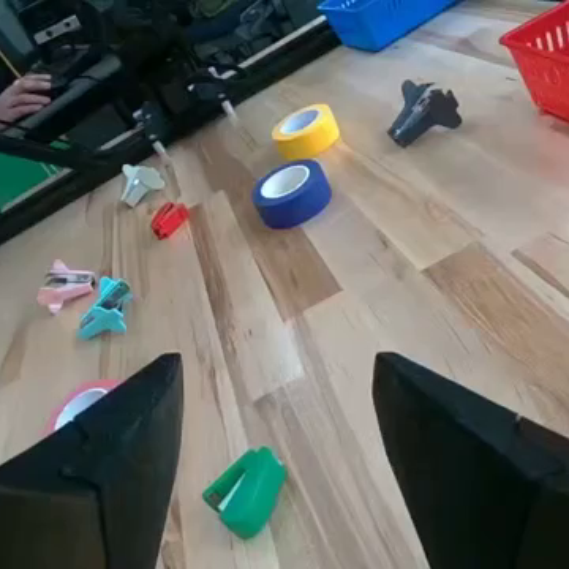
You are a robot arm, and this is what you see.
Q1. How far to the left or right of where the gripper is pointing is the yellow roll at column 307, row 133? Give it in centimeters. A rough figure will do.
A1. 6 right

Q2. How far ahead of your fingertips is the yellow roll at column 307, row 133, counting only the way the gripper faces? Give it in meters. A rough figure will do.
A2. 0.39

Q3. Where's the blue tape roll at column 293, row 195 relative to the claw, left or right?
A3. right

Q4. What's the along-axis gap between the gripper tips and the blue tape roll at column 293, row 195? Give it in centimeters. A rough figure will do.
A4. 30

